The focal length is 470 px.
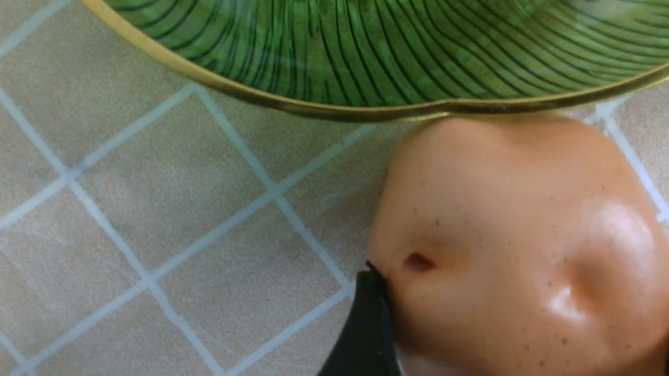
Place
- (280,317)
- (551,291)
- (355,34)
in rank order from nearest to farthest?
(551,291) → (355,34) → (280,317)

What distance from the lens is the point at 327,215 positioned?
143mm

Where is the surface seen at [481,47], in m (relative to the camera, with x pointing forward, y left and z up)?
(0.117, -0.035, 0.036)

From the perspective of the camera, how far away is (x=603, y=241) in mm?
89

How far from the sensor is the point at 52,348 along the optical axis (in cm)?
14.3

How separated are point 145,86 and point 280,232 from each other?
5.8cm

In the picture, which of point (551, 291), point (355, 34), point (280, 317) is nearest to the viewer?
point (551, 291)

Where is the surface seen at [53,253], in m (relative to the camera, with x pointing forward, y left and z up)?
(0.140, 0.084, -0.018)

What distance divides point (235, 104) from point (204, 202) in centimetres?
3.1

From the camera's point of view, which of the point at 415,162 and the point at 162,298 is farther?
the point at 162,298

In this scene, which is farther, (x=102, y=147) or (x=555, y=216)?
(x=102, y=147)

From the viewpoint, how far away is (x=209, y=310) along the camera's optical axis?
14.5 centimetres

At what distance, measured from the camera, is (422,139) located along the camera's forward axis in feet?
0.352

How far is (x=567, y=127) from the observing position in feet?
0.347

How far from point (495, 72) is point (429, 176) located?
33 millimetres

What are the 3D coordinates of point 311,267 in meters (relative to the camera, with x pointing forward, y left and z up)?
(0.145, 0.008, -0.023)

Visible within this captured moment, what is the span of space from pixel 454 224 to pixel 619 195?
32 mm

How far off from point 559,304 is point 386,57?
68mm

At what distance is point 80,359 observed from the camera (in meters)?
0.144

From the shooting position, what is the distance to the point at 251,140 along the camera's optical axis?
0.141 m

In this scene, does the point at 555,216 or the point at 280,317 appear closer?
the point at 555,216

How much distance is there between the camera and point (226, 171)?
141 mm

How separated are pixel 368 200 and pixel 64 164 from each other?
0.295ft
